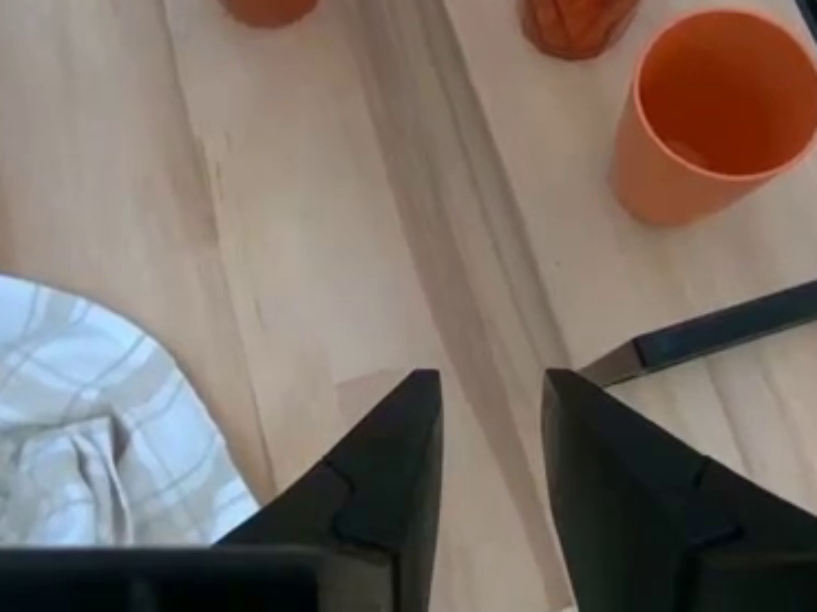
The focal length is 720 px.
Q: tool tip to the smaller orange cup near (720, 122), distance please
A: Around 0.300 m to the smaller orange cup near (720, 122).
